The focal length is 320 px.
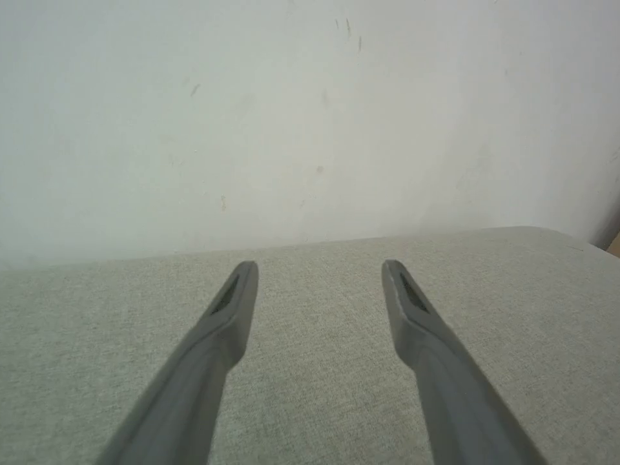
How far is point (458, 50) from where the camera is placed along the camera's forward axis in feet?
1.387

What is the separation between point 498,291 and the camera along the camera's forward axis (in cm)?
27.8

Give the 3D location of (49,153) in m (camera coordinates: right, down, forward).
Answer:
(-0.264, -0.080, 0.329)

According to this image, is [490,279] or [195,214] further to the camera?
[195,214]

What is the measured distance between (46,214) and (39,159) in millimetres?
61

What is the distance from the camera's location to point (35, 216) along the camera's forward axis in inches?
13.92

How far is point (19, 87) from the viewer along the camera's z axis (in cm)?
29.4

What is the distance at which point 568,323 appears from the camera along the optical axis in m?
0.242

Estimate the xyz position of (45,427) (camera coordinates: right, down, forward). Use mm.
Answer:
(-122, 90, 150)

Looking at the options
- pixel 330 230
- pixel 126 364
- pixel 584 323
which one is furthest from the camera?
pixel 330 230

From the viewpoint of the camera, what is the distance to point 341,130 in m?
0.423

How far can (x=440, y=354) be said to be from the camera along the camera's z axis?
66 millimetres

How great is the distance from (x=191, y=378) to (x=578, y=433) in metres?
0.211

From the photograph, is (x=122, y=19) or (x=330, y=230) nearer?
(x=122, y=19)

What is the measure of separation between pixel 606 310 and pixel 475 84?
356 millimetres

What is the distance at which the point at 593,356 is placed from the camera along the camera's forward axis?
21.1 cm

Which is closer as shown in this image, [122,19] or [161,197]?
[122,19]

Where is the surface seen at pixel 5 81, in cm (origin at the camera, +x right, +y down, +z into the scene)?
(-27.8, -13.7, 28.9)

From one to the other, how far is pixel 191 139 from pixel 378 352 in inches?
11.91

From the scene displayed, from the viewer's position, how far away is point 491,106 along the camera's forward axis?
0.490m

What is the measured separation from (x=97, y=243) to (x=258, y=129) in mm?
233

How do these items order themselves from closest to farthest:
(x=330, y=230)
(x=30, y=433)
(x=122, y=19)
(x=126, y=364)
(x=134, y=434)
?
1. (x=134, y=434)
2. (x=30, y=433)
3. (x=126, y=364)
4. (x=122, y=19)
5. (x=330, y=230)

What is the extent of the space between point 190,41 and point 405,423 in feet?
1.220
